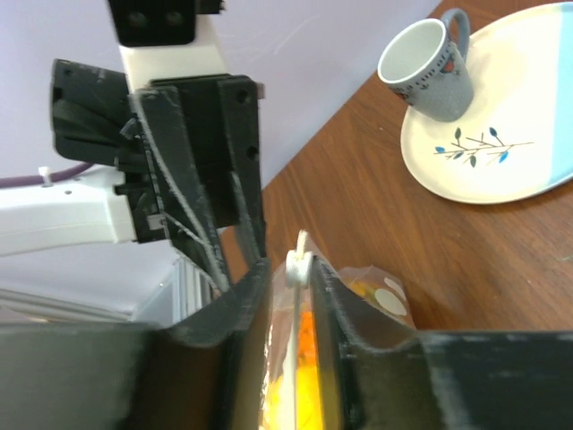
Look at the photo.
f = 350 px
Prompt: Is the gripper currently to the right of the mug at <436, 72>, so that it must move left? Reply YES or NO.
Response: NO.

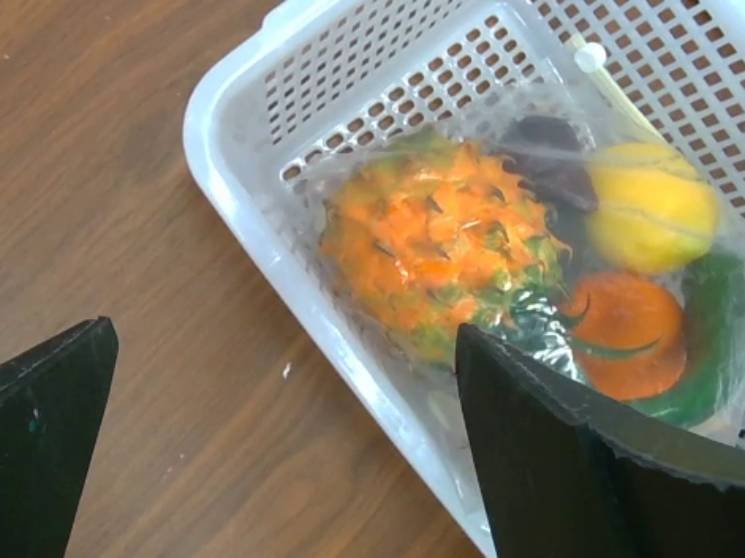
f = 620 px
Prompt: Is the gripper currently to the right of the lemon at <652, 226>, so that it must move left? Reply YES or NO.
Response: NO.

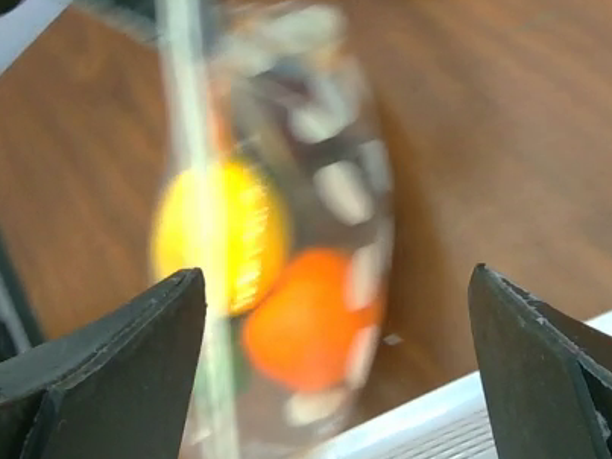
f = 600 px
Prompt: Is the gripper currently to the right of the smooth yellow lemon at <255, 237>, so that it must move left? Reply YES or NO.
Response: YES.

